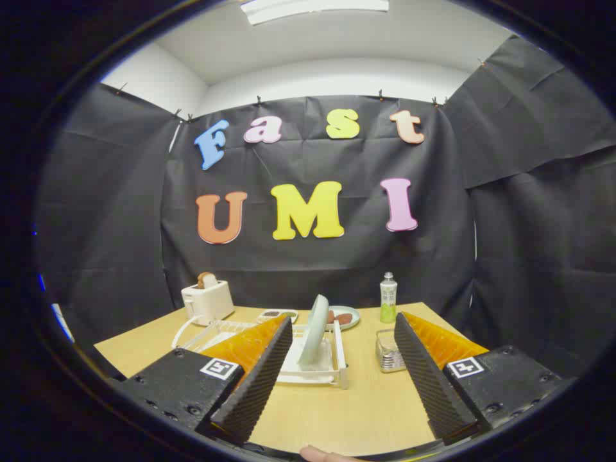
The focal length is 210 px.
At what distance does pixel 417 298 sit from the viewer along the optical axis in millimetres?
871

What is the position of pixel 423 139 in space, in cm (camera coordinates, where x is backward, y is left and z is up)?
(-91.1, -61.0, 59.9)

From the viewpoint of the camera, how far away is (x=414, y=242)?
0.90 m

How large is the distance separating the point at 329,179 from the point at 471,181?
29.55 inches

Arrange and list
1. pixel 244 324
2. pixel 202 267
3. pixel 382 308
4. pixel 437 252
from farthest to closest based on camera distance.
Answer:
1. pixel 202 267
2. pixel 437 252
3. pixel 382 308
4. pixel 244 324

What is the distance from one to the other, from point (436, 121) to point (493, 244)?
0.88 metres

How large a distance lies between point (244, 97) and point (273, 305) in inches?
59.53

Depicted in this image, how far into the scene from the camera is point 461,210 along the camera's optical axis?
0.84 meters

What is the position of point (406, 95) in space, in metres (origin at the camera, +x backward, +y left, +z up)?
(-0.964, -0.590, 1.060)

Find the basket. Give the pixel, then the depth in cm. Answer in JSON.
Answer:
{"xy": [388, 351], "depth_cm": 33.5}

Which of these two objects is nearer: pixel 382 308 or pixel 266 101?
pixel 382 308

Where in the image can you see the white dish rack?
(319, 369)

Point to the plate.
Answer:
[315,328]

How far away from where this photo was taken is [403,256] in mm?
903

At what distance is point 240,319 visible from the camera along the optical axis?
0.71 m

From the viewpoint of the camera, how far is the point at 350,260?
0.92 metres

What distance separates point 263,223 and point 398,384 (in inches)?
35.43

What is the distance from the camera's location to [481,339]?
633 mm

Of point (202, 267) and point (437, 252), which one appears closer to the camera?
point (437, 252)

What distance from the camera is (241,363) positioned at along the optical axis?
7.6 centimetres
